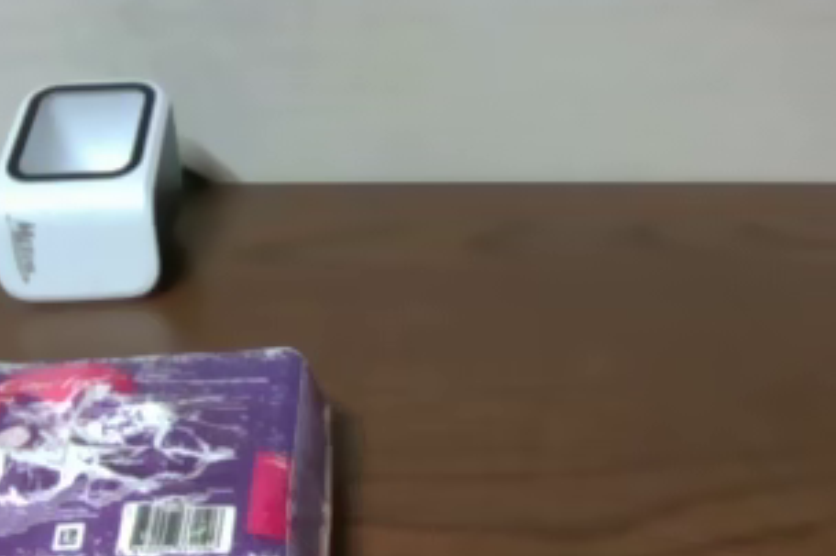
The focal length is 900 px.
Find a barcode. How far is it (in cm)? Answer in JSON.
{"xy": [166, 529], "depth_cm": 25.4}
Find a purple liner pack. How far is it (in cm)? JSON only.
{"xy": [125, 494], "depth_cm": 26.4}
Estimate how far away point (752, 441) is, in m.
0.37
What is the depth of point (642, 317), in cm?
45.8
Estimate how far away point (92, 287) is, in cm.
47.3
